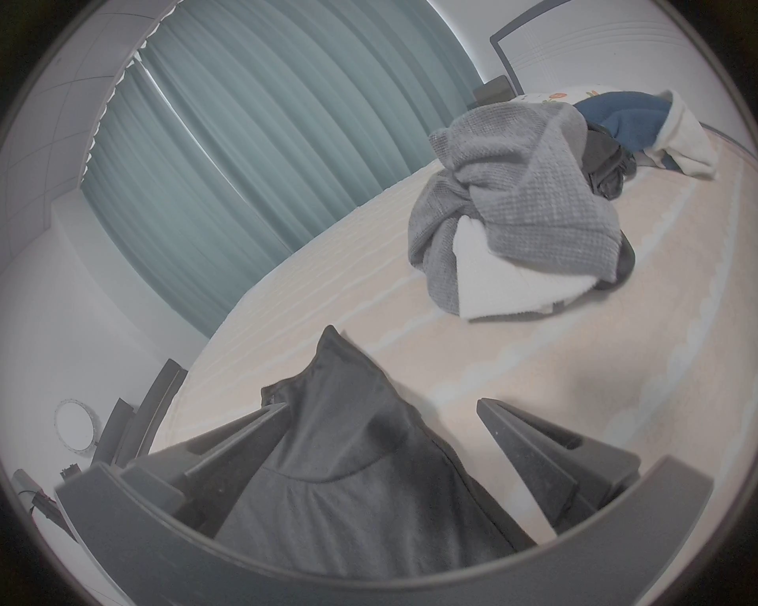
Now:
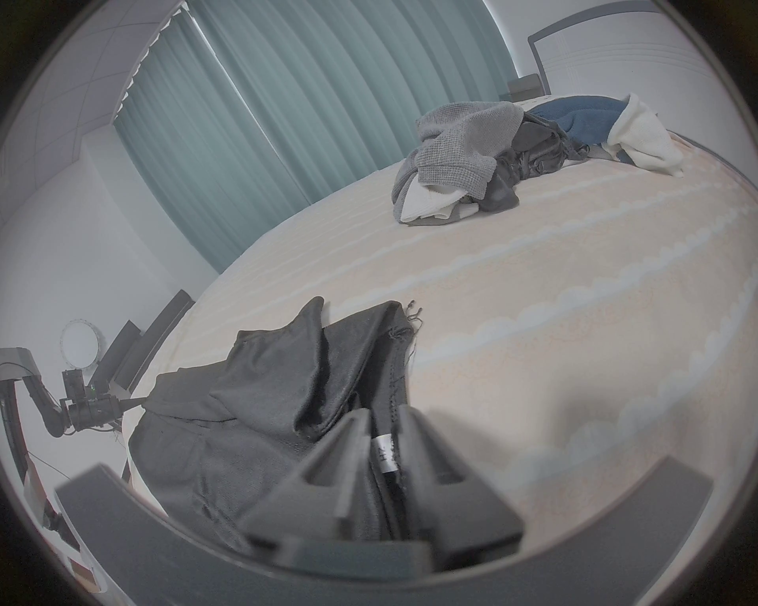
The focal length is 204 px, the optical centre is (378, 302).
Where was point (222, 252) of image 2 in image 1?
[208, 314]
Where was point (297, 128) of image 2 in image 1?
[265, 174]
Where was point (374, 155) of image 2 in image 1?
[350, 192]
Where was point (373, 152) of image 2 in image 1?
[349, 190]
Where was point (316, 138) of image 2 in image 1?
[286, 182]
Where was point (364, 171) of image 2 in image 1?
[343, 210]
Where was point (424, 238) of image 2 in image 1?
[523, 361]
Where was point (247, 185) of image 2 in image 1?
[222, 242]
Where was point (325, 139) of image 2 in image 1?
[296, 182]
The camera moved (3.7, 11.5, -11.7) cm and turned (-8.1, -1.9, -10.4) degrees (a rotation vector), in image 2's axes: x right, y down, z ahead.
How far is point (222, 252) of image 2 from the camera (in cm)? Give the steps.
Same point in image 1: (208, 314)
Lens distortion: too large to triangulate
Estimated depth ≈ 192.7 cm
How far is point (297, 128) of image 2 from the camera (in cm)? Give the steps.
Same point in image 1: (265, 174)
Lens distortion: too large to triangulate
Estimated depth ≈ 108.2 cm
